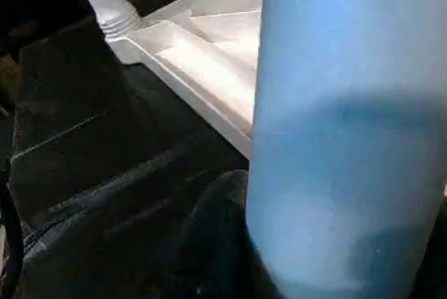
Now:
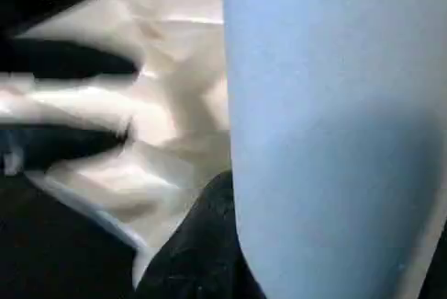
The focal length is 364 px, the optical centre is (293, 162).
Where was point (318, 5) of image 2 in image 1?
out of view
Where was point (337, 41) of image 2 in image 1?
out of view
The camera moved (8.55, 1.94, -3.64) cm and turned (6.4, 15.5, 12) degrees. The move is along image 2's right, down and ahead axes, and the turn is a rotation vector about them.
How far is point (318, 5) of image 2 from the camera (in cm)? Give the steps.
Match in image 1: out of view, so can't triangulate
Estimated depth ≈ 4.4 cm
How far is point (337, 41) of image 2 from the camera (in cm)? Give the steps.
Match in image 1: out of view, so can't triangulate
Estimated depth ≈ 4.5 cm
